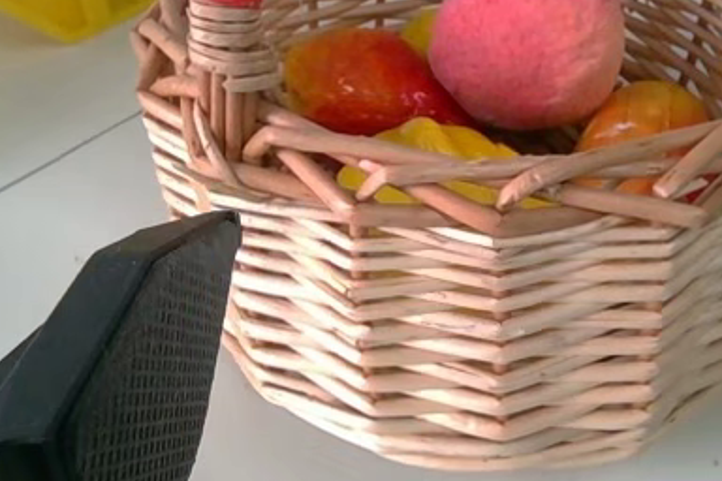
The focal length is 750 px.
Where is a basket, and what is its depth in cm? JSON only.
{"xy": [448, 331], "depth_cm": 16.3}
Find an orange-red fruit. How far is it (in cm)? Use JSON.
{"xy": [527, 46], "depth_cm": 22.7}
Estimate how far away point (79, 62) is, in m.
0.344
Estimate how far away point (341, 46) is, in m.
0.263
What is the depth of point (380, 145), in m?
0.146
